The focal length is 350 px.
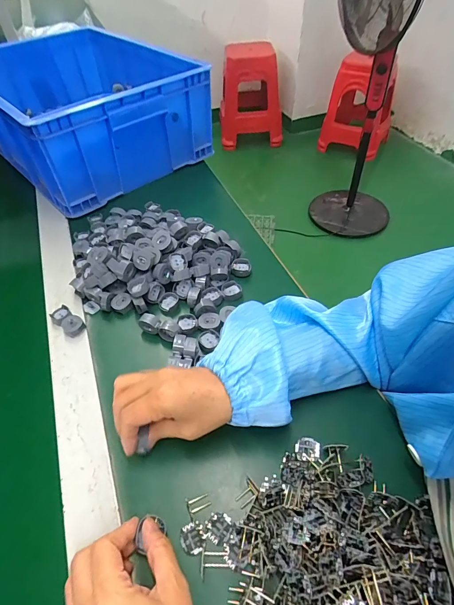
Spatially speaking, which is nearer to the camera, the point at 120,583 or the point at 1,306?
the point at 120,583

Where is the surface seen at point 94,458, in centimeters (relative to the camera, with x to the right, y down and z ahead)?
(-13.5, 15.9, 35.3)

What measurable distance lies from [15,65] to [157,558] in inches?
39.73

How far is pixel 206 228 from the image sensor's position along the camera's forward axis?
555 millimetres

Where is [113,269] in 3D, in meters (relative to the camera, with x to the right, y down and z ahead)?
(-0.154, -0.045, 0.470)

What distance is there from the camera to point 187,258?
1.608ft

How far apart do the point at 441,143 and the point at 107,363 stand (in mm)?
2405

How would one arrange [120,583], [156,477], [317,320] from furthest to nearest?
[317,320] > [156,477] > [120,583]

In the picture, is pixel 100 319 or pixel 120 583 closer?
pixel 120 583

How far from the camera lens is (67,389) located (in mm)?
404

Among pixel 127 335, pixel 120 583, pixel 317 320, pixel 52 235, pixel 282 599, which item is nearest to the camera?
pixel 120 583

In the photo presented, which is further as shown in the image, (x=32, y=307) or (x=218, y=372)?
(x=32, y=307)

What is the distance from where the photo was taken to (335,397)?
390 mm

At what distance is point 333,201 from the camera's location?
5.867ft

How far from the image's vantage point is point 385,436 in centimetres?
36.3

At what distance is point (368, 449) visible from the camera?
35.3 centimetres

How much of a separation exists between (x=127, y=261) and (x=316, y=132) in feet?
7.233

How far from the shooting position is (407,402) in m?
0.332

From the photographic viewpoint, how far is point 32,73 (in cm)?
82.0

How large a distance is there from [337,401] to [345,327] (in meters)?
0.086

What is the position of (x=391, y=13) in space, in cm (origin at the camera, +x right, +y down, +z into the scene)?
(48.9, -85.8, 102.8)

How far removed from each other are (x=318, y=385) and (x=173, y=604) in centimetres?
22.0

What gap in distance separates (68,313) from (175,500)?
0.908 ft
